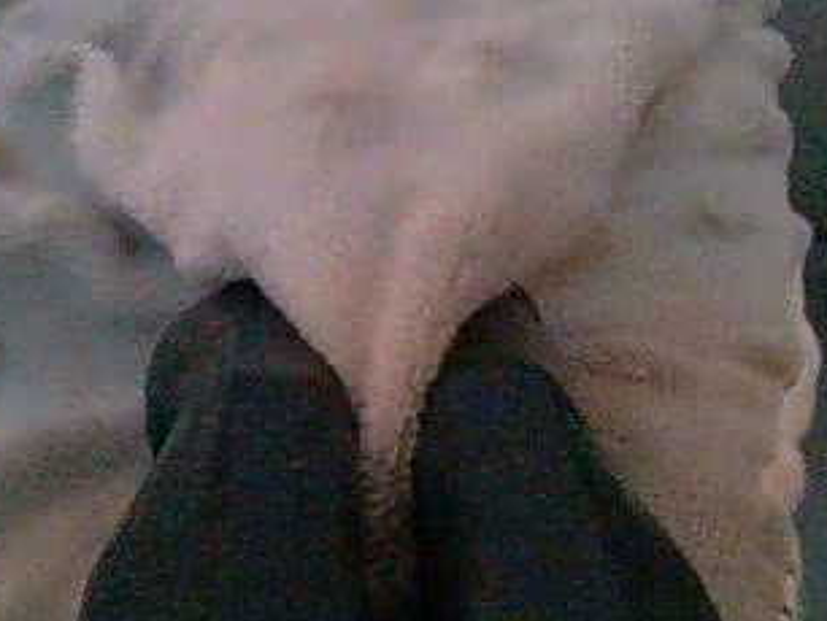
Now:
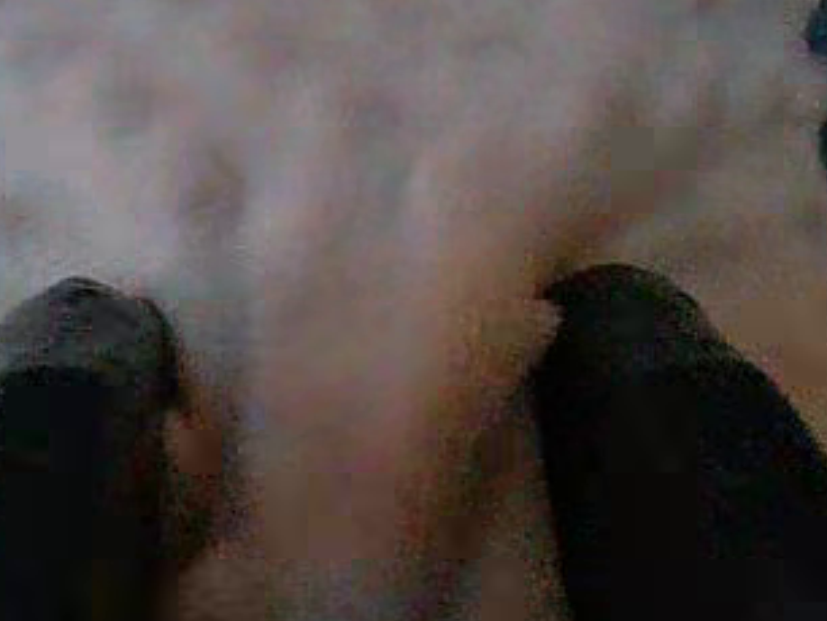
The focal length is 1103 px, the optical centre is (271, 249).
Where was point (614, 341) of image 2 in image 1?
on the gripper
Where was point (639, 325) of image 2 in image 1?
on the gripper
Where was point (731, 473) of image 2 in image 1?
on the gripper
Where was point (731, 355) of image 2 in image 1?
on the gripper
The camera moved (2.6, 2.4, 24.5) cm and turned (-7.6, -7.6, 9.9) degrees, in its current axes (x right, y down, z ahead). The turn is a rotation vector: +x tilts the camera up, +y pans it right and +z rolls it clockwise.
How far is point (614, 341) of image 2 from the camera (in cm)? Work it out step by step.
Same point in image 1: it moves with the camera, so can't triangulate
Estimated depth ≈ 7.8 cm
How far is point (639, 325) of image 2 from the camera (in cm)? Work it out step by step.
Same point in image 1: it moves with the camera, so can't triangulate
Estimated depth ≈ 7.9 cm
